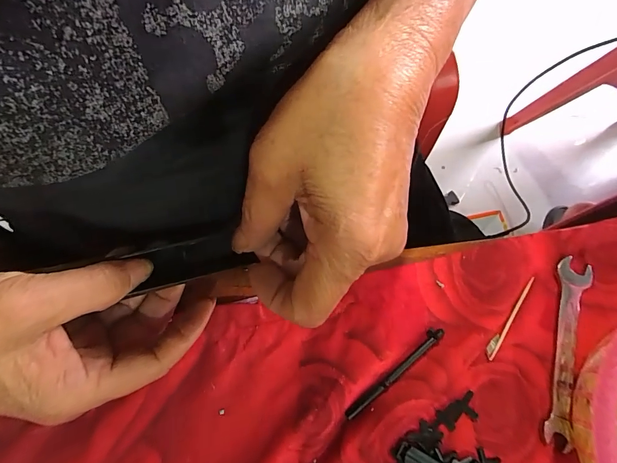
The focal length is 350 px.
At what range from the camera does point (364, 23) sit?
0.138 m

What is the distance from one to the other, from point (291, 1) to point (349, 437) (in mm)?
233

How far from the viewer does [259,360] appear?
22.3cm

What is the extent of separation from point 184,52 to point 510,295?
23.6 cm

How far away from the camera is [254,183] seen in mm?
156

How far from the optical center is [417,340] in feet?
0.733

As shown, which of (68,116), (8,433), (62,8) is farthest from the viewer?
(8,433)

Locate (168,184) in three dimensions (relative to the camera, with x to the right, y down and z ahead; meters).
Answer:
(-0.077, -0.026, 0.191)

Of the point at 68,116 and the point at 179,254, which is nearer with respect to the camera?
the point at 68,116

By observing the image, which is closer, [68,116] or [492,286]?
[68,116]

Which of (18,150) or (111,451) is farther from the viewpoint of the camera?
(111,451)

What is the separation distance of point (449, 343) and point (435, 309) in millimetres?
22

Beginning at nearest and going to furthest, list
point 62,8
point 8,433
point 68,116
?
1. point 62,8
2. point 68,116
3. point 8,433

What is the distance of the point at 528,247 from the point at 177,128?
23.5 centimetres

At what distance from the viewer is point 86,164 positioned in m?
0.162

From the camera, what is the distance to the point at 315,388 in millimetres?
214

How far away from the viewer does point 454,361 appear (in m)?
0.217

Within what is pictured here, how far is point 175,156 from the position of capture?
0.602 ft

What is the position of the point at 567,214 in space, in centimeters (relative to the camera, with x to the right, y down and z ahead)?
(52.2, -3.4, 70.2)

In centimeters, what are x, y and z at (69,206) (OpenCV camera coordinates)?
(-13.8, -1.5, 20.1)

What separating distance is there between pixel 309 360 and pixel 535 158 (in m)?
0.833

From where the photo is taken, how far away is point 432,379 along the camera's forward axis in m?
0.212

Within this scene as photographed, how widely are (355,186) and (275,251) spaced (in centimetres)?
7.2
